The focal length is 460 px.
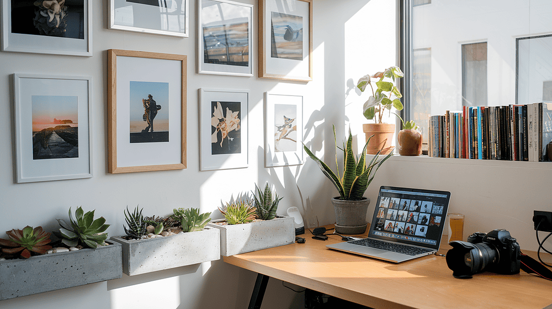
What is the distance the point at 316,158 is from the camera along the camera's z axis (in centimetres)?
243

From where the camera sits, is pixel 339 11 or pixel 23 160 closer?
pixel 23 160

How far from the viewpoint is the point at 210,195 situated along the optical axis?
213 centimetres

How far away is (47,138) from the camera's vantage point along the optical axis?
65.4 inches

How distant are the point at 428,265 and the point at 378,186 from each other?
0.88 metres

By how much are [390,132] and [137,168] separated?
147 cm

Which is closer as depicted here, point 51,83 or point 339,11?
point 51,83

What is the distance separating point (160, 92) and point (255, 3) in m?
0.71

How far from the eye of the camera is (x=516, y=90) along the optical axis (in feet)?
7.96

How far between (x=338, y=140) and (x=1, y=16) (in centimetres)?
176

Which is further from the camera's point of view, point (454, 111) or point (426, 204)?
point (454, 111)

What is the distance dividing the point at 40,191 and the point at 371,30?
203 cm

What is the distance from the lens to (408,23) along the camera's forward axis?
2.88m

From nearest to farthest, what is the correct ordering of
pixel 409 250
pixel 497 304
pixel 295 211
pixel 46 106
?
1. pixel 497 304
2. pixel 46 106
3. pixel 409 250
4. pixel 295 211

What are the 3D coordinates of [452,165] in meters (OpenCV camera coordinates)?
(0.91, 0.06, 2.35)

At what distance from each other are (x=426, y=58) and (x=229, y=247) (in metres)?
1.72

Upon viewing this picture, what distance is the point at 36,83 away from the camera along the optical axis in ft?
5.34

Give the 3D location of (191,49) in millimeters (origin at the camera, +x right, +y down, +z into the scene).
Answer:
(-375, -466, 2023)

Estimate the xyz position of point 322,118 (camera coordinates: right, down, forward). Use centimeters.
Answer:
(27, -21, 260)

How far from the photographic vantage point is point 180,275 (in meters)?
2.01

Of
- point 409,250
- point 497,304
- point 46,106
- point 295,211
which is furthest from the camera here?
point 295,211

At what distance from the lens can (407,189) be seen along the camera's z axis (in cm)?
220

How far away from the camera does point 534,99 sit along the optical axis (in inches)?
93.5
